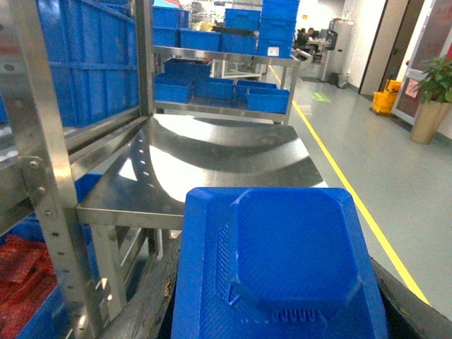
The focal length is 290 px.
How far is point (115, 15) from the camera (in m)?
0.864
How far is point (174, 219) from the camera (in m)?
0.559
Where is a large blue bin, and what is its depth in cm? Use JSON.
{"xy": [275, 266], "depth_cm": 6.4}
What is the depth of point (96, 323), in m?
0.685
